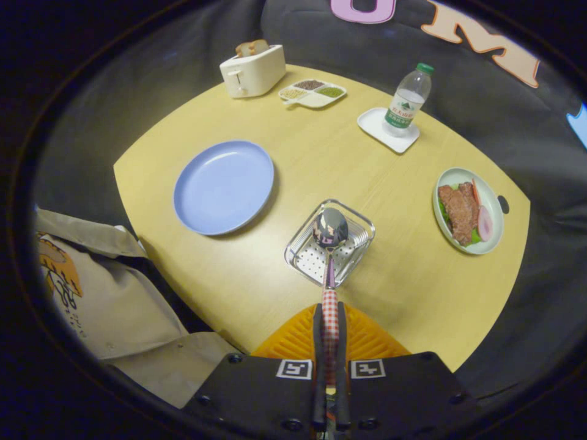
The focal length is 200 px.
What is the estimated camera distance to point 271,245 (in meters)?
0.344

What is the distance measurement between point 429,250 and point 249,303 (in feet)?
1.133

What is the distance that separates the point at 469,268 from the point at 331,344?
15.03 inches

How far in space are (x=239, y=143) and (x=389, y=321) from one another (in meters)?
0.487

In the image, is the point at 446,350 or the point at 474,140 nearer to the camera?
the point at 446,350

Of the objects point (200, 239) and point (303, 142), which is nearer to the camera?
point (200, 239)

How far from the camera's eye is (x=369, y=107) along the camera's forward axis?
43.2 cm

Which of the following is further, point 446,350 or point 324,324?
point 446,350

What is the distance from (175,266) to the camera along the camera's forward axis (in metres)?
0.355

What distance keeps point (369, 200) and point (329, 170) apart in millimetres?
103

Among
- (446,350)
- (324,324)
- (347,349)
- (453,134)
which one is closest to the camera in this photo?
(347,349)

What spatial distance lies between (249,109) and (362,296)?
0.582m

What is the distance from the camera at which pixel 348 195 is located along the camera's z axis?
35.8 cm

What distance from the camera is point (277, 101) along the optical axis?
1.542ft

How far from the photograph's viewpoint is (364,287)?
0.987ft

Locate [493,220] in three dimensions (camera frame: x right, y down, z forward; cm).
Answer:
(44.7, -0.4, 28.5)

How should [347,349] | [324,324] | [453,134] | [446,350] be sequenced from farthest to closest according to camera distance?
1. [453,134]
2. [446,350]
3. [324,324]
4. [347,349]

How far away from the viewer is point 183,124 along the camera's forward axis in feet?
1.605

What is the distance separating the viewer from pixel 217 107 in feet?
1.628

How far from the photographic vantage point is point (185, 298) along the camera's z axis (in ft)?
1.088

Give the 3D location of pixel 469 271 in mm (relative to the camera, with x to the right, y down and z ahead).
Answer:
(348, 120, 274)

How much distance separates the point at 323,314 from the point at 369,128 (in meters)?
0.458

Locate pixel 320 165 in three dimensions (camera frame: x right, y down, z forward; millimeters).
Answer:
(50, -124, 384)
